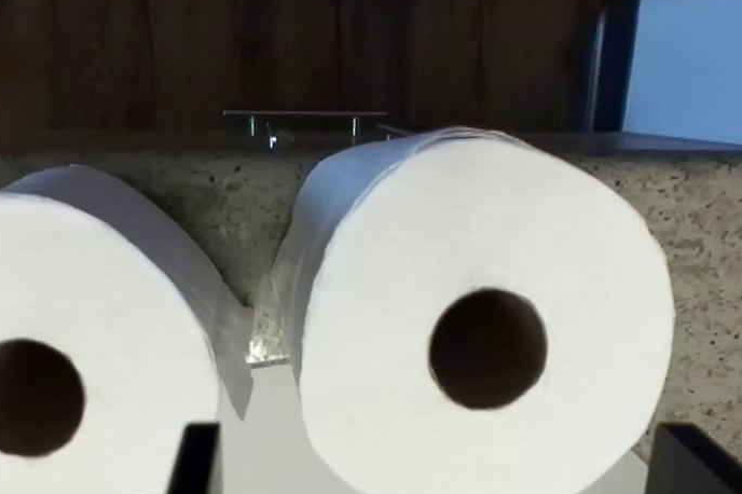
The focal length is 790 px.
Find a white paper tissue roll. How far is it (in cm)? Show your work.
Pixel: (471, 277)
Edge pixels: (293, 358), (668, 288)
Apparent size = sqrt((668 - 293)^2 + (358 - 288)^2) = 381 px
Physical size ≈ 12.8 cm
Depth = focal length * physical size / apparent size = 790 * 12.8 / 381 = 26.5 cm
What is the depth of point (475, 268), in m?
0.259
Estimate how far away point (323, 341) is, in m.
0.267
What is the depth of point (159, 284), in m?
0.256
